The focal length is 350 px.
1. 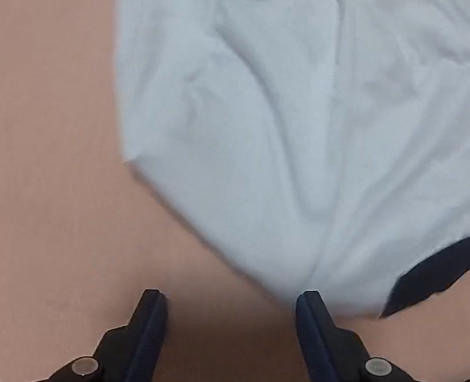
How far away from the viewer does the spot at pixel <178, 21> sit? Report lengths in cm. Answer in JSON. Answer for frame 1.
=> {"value_cm": 14.8}
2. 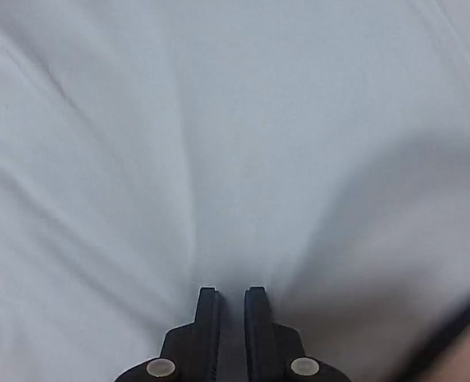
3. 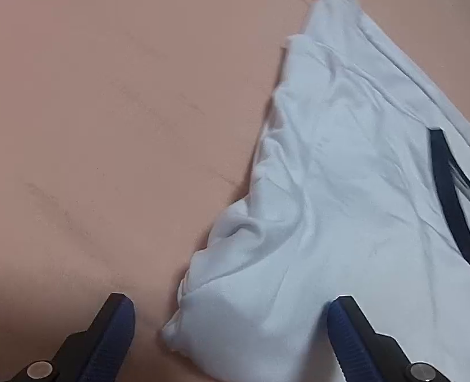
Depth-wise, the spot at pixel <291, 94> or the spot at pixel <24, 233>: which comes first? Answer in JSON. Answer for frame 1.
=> {"value": "spot at pixel <24, 233>"}
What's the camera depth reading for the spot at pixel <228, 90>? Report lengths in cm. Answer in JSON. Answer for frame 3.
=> {"value_cm": 17.0}
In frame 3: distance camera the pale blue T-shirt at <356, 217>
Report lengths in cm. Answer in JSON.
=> {"value_cm": 16.0}
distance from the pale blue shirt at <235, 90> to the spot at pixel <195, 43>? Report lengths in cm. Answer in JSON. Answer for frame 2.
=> {"value_cm": 3.0}
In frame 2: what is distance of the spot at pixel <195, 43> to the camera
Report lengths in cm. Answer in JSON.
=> {"value_cm": 14.8}
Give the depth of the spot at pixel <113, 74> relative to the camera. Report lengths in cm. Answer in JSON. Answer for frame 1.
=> {"value_cm": 13.7}
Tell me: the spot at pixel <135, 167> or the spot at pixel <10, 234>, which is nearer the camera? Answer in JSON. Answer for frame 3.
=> {"value": "spot at pixel <10, 234>"}
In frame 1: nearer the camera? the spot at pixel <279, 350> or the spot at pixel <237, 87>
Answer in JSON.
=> {"value": "spot at pixel <279, 350>"}
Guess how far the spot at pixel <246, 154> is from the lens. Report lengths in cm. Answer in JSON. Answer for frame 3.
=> {"value_cm": 16.1}
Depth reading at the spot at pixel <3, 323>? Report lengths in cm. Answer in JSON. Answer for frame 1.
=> {"value_cm": 10.4}
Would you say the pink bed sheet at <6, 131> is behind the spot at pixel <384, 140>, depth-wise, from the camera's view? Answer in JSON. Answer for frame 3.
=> {"value": false}
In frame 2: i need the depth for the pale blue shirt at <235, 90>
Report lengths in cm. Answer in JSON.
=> {"value_cm": 14.4}
